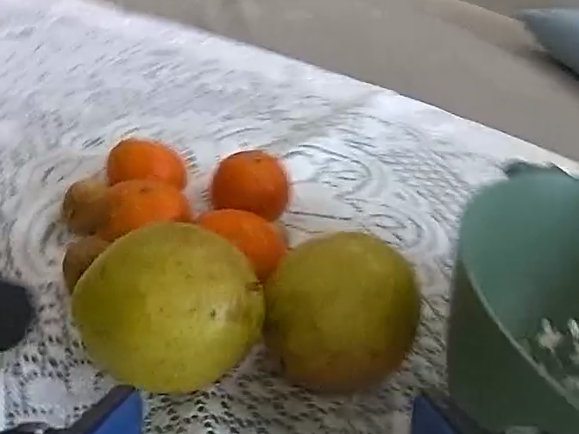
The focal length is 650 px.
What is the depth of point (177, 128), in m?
0.46
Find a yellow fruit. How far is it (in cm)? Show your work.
Pixel: (171, 305)
Endpoints: (106, 371), (233, 245)
Size in the image = √((233 - 106)² + (371 - 245)²) = 179 px
Physical size ≈ 6.7 cm
Distance = focal length × physical size / size in the image = 650 × 6.7 / 179 = 24.3 cm
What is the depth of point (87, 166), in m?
0.39
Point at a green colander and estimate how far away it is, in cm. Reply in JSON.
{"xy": [555, 250], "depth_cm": 30.5}
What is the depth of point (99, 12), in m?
0.69
